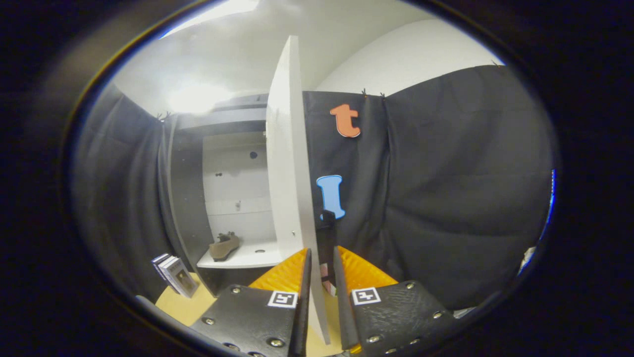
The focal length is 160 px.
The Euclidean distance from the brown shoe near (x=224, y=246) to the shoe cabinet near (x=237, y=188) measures 321 mm.
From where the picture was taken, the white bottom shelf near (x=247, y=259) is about 481 mm away.
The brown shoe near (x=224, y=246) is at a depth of 474 mm.
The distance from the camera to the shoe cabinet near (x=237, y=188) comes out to 691 mm.
